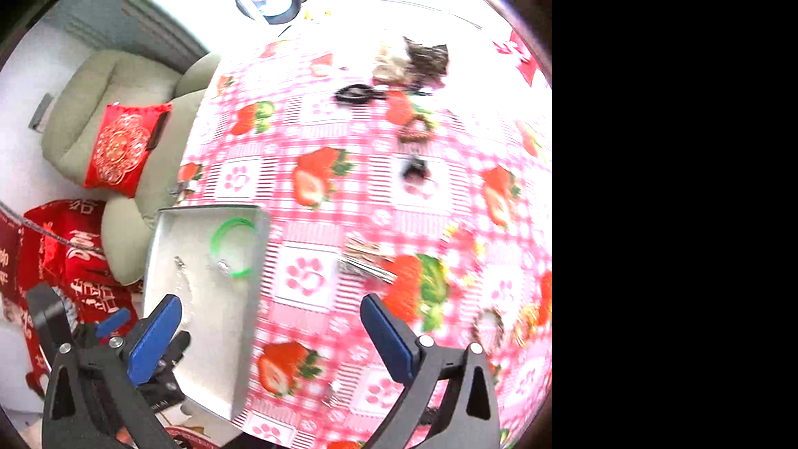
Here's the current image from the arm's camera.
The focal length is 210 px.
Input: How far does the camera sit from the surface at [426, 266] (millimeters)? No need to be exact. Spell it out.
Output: one hundred seventy-eight millimetres
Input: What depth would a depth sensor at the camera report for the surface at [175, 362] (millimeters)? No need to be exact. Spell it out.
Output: one hundred forty-seven millimetres
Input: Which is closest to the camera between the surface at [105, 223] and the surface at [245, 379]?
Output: the surface at [245, 379]
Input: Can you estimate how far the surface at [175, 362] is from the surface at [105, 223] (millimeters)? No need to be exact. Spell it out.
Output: eight hundred six millimetres
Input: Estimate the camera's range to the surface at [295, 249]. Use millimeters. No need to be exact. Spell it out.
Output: two hundred forty-nine millimetres
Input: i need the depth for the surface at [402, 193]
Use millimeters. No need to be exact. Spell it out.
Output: two hundred three millimetres
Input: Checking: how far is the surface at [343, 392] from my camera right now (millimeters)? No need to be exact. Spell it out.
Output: one hundred eighty-five millimetres
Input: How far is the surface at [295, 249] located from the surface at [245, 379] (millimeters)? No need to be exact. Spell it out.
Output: one hundred eighty-one millimetres
